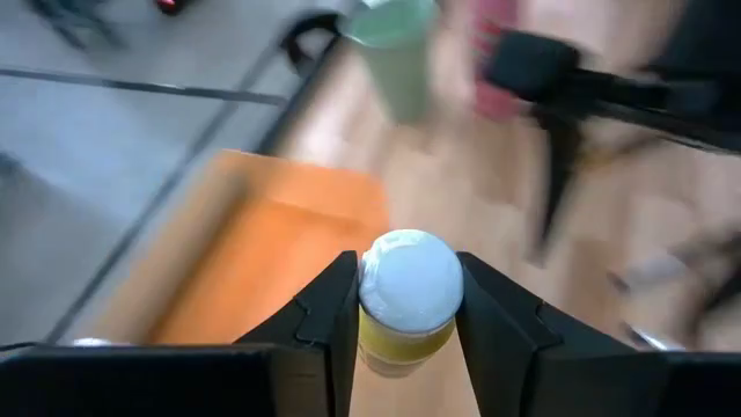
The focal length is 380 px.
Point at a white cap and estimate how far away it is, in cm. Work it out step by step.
Position in the image: (382, 289)
Opposite edges: (411, 231), (411, 333)
Size in the image = 333 - 231 = 102 px
Actual size ≈ 2.6 cm
Distance from the camera = focal length * actual size / size in the image = 380 * 2.6 / 102 = 9.7 cm
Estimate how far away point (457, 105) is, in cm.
40.9
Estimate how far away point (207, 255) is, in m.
0.38
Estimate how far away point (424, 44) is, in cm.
34.5
